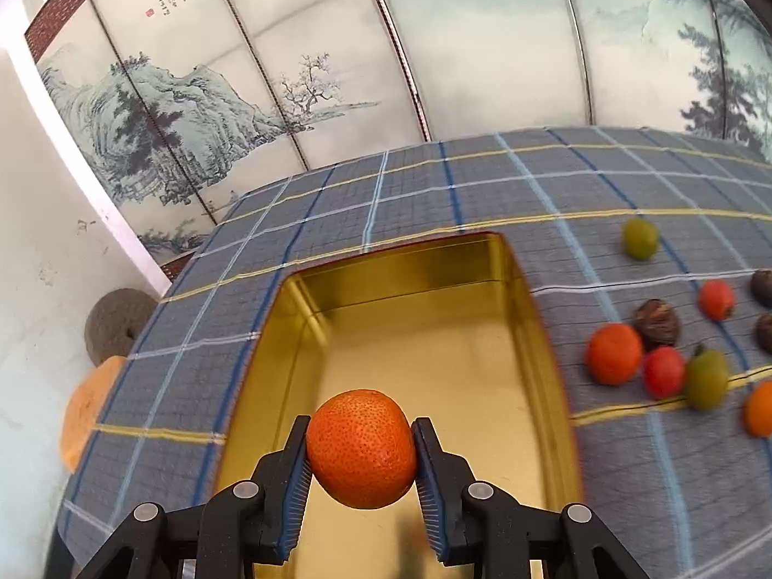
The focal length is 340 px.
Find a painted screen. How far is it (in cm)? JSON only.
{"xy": [305, 76], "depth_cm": 80.0}
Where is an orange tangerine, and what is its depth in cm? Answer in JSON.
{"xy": [361, 447], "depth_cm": 9.1}
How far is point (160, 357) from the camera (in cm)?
35.6
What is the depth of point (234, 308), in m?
0.36
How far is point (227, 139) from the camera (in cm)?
103.3
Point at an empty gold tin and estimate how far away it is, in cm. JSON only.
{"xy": [525, 307], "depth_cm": 18.7}
